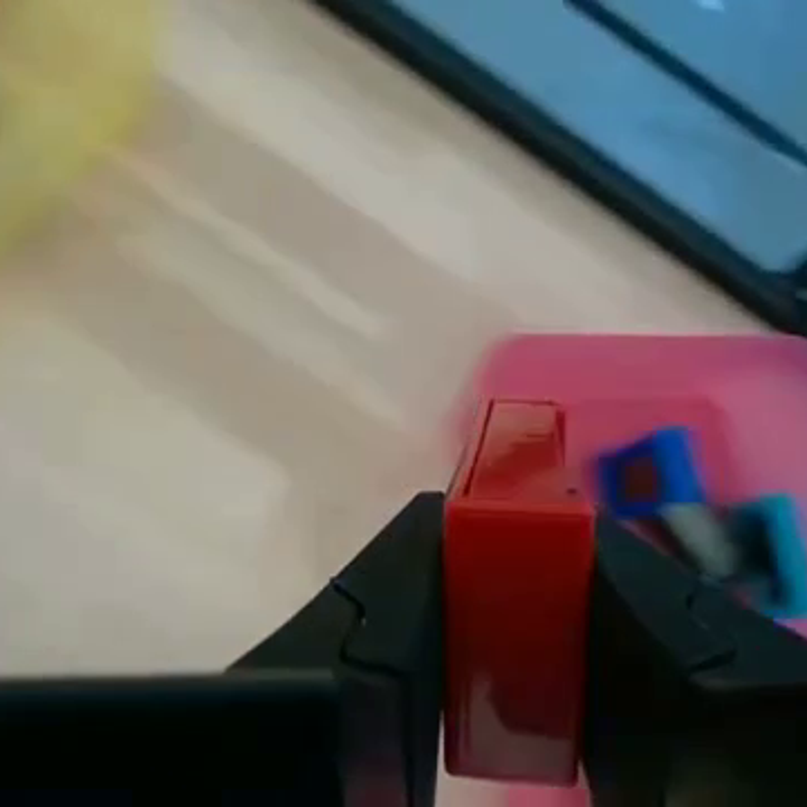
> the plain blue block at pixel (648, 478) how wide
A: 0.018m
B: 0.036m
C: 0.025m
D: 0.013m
B
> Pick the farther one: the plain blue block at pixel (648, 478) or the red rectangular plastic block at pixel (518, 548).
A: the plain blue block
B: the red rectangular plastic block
A
